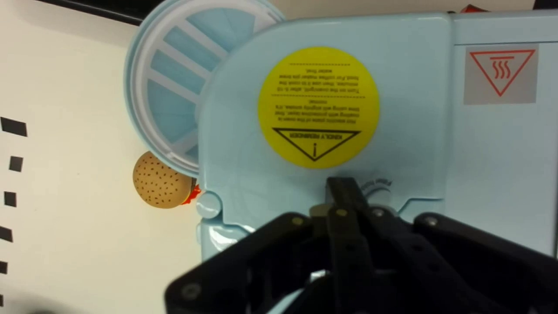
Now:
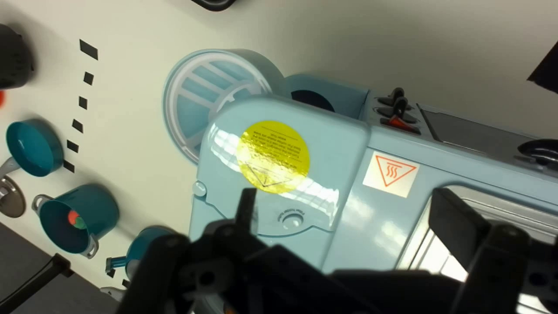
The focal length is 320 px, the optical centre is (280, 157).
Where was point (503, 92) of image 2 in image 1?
hidden
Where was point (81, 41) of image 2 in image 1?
[3, 118]
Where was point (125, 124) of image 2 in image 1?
[74, 213]
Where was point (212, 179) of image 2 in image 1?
[229, 181]
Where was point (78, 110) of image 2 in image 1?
[4, 211]
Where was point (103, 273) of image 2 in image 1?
out of view
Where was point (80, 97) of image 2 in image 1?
[6, 193]
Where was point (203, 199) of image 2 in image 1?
[218, 220]
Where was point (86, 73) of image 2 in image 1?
[12, 158]
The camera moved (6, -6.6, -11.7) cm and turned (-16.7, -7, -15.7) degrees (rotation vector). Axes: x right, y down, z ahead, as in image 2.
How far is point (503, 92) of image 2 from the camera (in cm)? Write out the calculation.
Match in image 1: hidden, so can't triangulate
Depth ≈ 39.2 cm
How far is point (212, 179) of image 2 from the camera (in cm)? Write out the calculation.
Match in image 1: (229, 181)
Lens distortion: small
Without the rotation = (229, 181) rotated by (16.7, 7, 15.7) degrees = (276, 78)
Shift in y = 78 − 179 = -101 px
Pixels from centre = 78 − 157 = -79 px
Depth = (focal length × move down − pixels from centre × move ahead) ÷ shift = (320 × (-6.6) − (-79) × (-11.7)) ÷ (-101) = (-2112 − 924.3) ÷ (-101) = -3036.3 ÷ (-101) = 30.1 cm
